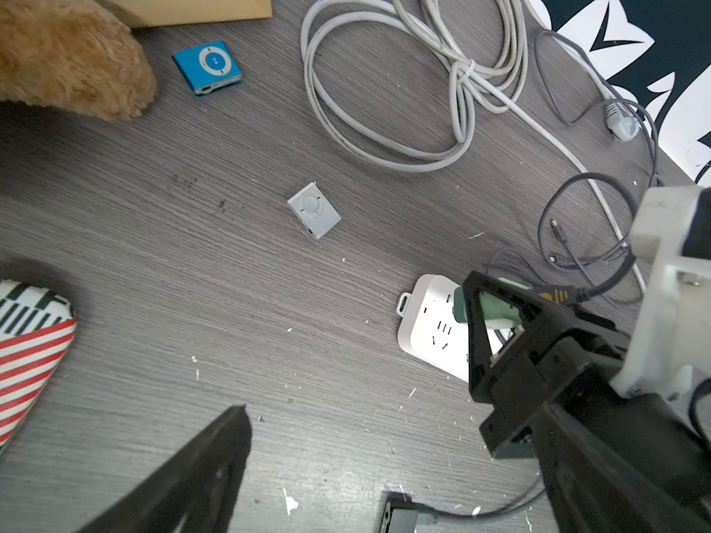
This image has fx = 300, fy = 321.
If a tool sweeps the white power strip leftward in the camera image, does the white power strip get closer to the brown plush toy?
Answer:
Yes.
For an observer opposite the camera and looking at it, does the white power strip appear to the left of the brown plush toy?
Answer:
Yes.
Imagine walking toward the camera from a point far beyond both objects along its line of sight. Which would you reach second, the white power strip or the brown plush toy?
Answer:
The brown plush toy.
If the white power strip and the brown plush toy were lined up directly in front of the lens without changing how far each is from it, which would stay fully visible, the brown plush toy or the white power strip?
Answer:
The brown plush toy.
